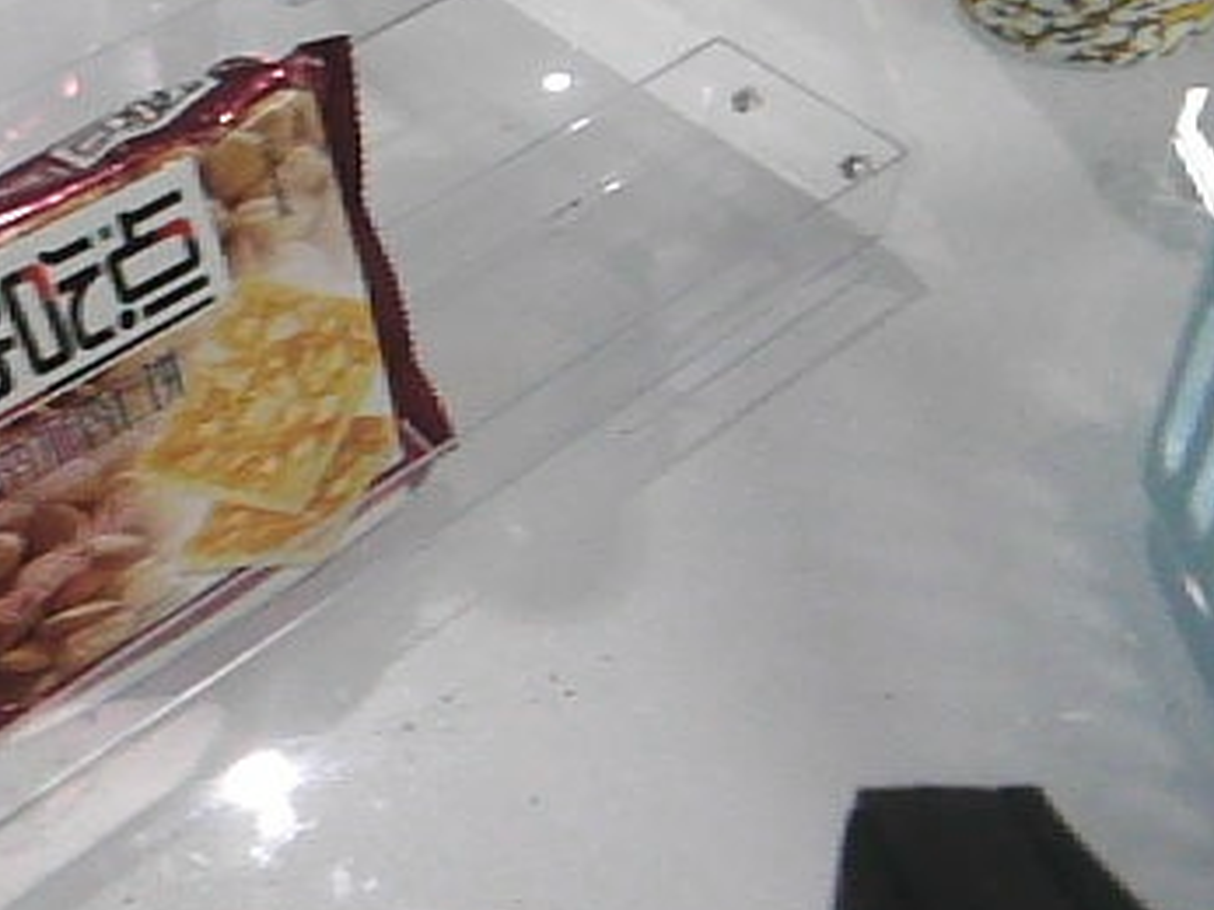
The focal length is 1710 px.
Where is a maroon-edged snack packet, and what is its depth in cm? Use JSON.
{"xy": [113, 390], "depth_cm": 37.6}
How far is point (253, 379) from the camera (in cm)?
40.0
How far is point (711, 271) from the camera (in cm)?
52.5
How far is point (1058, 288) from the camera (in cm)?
51.3
